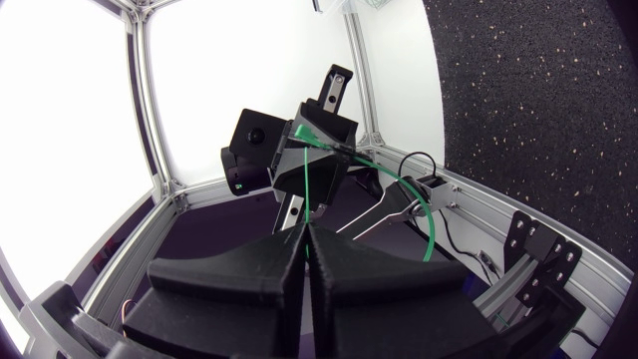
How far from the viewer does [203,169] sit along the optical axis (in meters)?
0.736

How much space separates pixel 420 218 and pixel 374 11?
651 millimetres

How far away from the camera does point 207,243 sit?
222.6 cm

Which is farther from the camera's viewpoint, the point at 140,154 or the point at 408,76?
the point at 140,154

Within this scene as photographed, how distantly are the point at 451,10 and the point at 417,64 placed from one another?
18.9 cm

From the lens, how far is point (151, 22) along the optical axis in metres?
0.540

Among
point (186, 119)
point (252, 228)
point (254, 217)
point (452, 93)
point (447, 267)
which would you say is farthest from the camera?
point (254, 217)

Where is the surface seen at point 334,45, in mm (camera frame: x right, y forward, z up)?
(87, 709, 429)

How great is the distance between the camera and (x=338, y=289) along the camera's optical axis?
3.9cm

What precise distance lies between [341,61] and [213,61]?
43.8 cm

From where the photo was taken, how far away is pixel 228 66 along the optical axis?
2.168 ft

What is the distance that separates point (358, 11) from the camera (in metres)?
0.627

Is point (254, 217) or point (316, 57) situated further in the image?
point (254, 217)

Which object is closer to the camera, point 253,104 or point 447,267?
point 447,267

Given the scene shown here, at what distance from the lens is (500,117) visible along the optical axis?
27.5 cm

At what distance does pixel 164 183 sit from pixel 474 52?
0.913 m

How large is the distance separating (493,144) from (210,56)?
0.808m

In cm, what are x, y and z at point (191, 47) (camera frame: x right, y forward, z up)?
(-39.8, 61.3, 40.8)

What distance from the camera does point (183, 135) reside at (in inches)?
27.09

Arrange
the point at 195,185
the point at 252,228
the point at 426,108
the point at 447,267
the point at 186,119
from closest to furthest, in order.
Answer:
the point at 447,267, the point at 426,108, the point at 186,119, the point at 195,185, the point at 252,228

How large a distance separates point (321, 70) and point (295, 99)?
5.36 inches

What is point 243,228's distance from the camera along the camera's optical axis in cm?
246.0

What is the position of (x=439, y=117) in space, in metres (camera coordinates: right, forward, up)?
(0.300, 0.456, 0.118)
